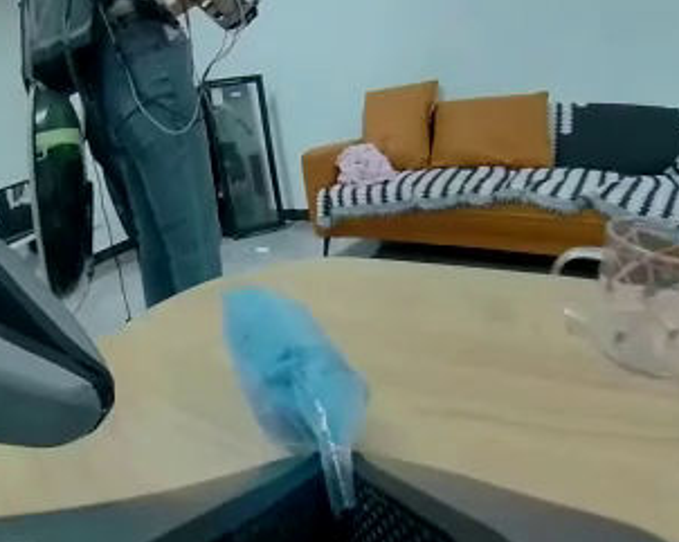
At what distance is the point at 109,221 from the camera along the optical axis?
7.826 feet

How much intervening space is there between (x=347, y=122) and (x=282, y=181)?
2.206 ft

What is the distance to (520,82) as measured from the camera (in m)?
1.397

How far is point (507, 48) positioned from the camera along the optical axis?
1.364 m

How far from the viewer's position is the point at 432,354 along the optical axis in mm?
249

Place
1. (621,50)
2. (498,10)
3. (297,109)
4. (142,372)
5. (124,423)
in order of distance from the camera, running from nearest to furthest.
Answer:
(124,423) → (142,372) → (621,50) → (498,10) → (297,109)

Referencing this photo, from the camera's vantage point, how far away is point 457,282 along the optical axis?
1.124 ft

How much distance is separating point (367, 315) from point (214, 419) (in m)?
0.159

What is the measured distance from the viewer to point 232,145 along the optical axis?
2.145 meters

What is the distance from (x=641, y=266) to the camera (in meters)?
0.174

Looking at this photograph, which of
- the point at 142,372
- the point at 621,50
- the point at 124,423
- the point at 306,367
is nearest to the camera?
the point at 306,367

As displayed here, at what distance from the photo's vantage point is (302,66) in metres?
1.963

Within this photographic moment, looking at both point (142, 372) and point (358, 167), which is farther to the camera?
point (358, 167)

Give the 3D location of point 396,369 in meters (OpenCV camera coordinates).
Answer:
(0.042, 0.072, 0.239)

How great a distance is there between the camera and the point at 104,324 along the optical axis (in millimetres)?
1426

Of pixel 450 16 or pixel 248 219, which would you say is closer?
pixel 450 16

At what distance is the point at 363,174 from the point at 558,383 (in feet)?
4.241

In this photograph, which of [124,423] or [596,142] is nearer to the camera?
[124,423]

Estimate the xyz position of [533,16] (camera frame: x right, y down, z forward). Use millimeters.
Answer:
(877, -1166, 1238)

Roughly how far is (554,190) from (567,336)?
96.4 centimetres

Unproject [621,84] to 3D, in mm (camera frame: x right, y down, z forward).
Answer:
(1232, -835, 1150)

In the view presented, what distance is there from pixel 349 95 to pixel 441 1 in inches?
28.27

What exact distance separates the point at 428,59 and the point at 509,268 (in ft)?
3.708
